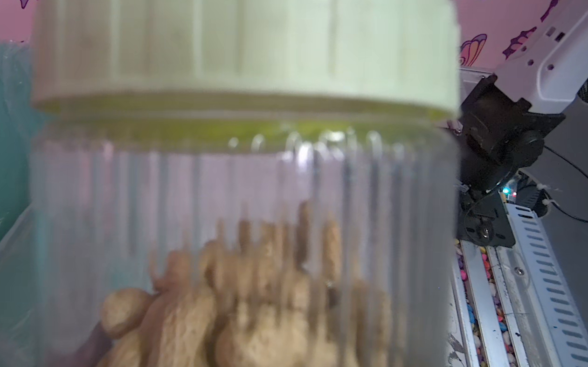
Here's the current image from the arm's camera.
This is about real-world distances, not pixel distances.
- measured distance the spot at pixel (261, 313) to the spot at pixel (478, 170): 48cm
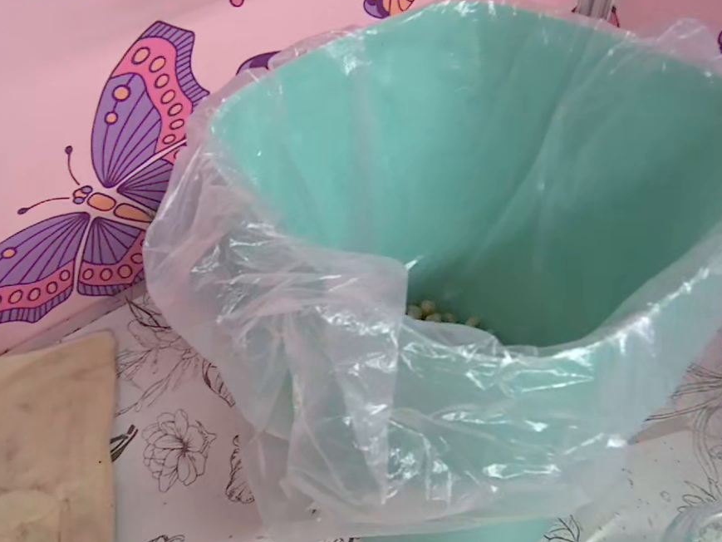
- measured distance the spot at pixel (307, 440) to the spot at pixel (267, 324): 4cm
